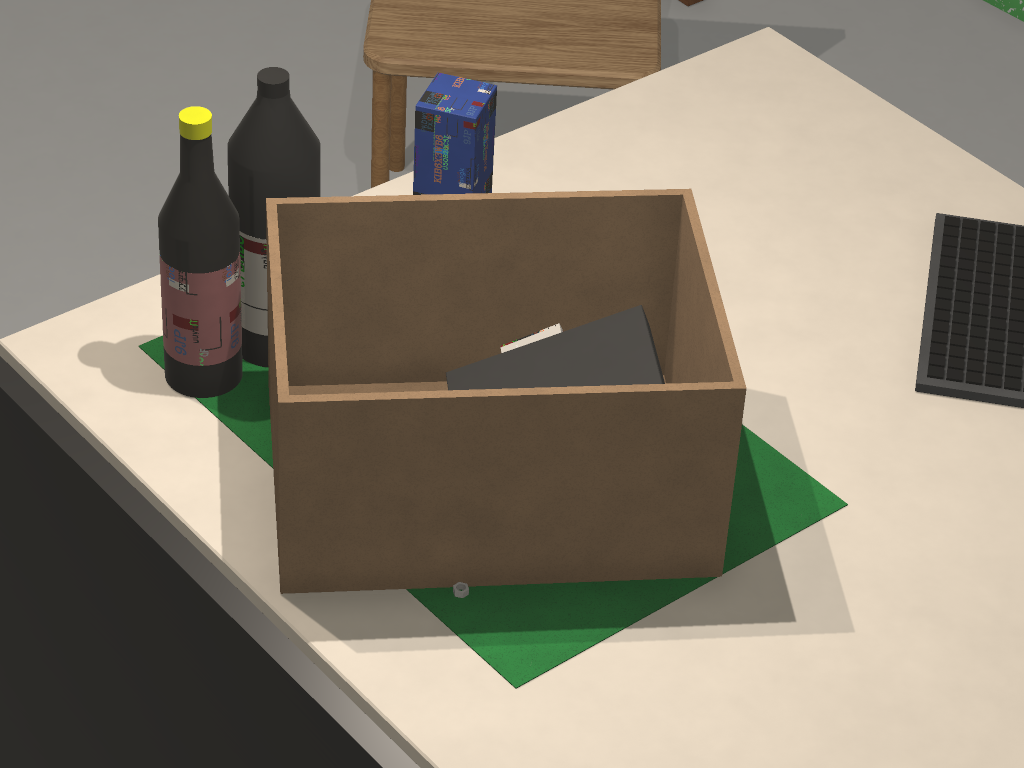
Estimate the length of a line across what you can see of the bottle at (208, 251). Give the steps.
True size ≈ 7.5 cm
Opposite edges: (159, 252), (239, 251)
Apparent size = sqrt((239 - 159)^2 + (252 - 251)^2) = 80 px
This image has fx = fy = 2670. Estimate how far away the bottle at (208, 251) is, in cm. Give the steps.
Depth = focal length * true size / apparent size = 2670 * 7.5 / 80 = 250.3 cm
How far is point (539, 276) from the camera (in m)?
2.552
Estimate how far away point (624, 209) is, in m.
2.513
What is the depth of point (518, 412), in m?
2.277
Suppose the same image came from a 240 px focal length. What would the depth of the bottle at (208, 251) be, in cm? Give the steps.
Depth = focal length * true size / apparent size = 240 * 7.5 / 80 = 22.5 cm
